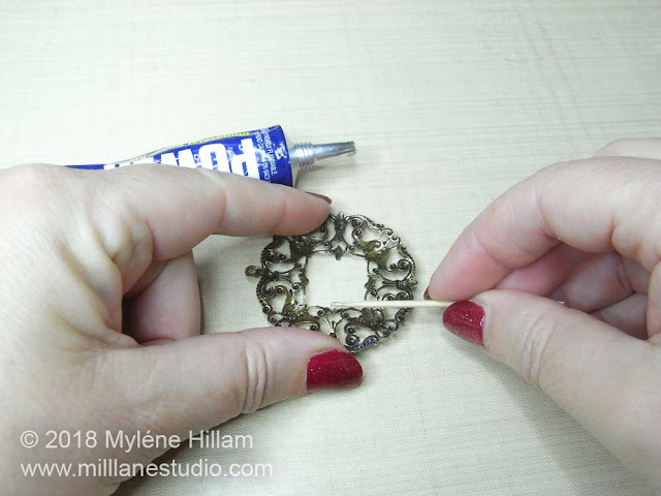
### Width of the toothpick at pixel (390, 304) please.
2 millimeters

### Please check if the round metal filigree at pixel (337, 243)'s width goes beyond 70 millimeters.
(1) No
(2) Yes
1

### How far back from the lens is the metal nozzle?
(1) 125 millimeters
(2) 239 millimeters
2

